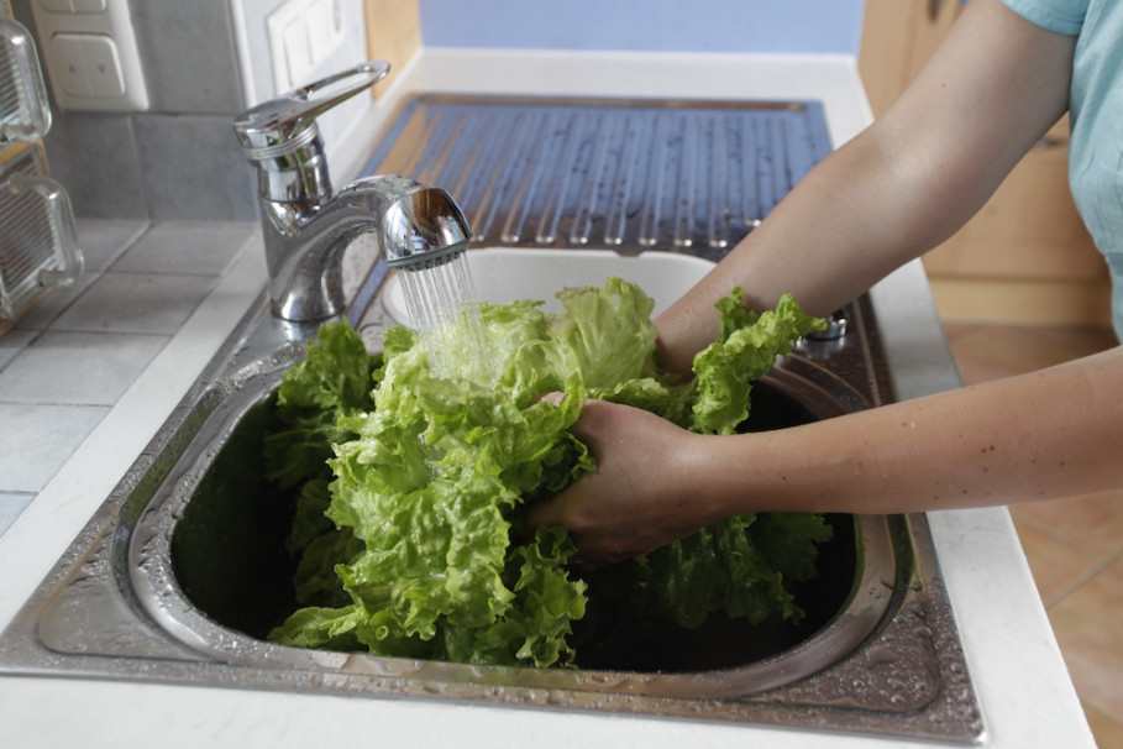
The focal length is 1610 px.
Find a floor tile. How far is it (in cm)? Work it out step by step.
Pixel: (136, 303)
Edge pixels: (54, 321), (213, 284)
Size in pixels = √((213 - 54)² + (321 - 284)²) = 163 px
Real size ≈ 10.2 cm
Depth = focal length × real size / size in pixels = 1610 × 10.2 / 163 = 100.7 cm
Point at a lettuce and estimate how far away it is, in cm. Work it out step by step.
Pixel: (498, 461)
Edge pixels: (295, 520), (819, 323)
Size in pixels = √((819 - 295)² + (520 - 323)²) = 560 px
Real size ≈ 27.7 cm
Depth = focal length × real size / size in pixels = 1610 × 27.7 / 560 = 79.6 cm
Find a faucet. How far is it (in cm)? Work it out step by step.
Pixel: (330, 214)
Edge pixels: (263, 105), (407, 268)
Size in pixels = √((407 - 263)² + (268 - 105)²) = 217 px
Real size ≈ 12.3 cm
Depth = focal length × real size / size in pixels = 1610 × 12.3 / 217 = 91.3 cm
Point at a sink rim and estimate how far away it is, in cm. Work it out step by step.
Pixel: (276, 655)
Edge pixels: (127, 556), (887, 612)
Size in pixels = √((887 - 127)² + (612 - 556)²) = 762 px
Real size ≈ 36.6 cm
Depth = focal length × real size / size in pixels = 1610 × 36.6 / 762 = 77.3 cm
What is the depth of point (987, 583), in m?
0.788
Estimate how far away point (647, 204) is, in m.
1.199
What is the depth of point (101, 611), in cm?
76.0
